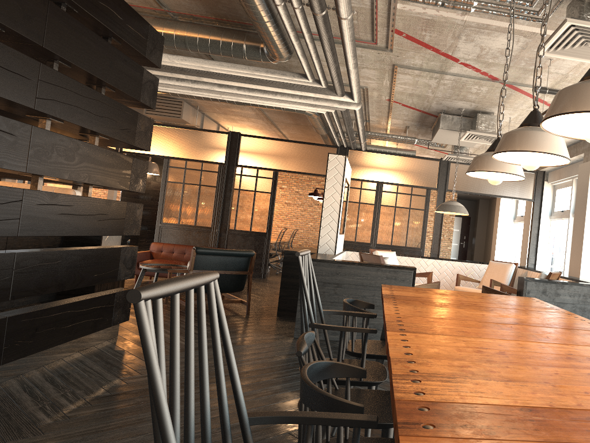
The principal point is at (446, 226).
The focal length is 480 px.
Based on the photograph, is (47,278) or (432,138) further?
(432,138)

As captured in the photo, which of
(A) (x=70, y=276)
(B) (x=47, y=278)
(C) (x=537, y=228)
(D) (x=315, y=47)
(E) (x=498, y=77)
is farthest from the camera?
(C) (x=537, y=228)

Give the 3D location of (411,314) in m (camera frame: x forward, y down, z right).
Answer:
(2.21, 0.41, -0.16)

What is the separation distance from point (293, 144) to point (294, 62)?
3.40 meters

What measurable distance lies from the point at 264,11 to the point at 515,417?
148 inches

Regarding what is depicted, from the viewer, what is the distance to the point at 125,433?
245 cm

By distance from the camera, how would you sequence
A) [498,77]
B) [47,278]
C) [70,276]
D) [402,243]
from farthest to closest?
1. [402,243]
2. [498,77]
3. [70,276]
4. [47,278]

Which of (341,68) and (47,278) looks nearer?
(47,278)

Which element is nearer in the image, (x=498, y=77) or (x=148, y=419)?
(x=148, y=419)

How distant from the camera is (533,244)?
9656 mm

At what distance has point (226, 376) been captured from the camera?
3501mm

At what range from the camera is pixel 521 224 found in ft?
41.8

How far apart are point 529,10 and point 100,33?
3.28m

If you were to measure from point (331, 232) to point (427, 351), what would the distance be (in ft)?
15.8

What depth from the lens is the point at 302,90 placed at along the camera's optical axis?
5538mm

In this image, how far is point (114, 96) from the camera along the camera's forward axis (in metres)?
4.01

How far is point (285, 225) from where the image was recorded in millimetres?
13548

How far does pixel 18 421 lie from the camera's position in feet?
8.06

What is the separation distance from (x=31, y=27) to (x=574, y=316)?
358 centimetres

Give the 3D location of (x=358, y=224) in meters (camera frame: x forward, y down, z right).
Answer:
(10.19, -0.05, -1.88)

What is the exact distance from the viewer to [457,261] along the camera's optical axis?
28.4ft

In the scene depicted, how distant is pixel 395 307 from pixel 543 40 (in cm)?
145

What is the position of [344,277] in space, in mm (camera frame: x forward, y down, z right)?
(4990, 529, -1062)
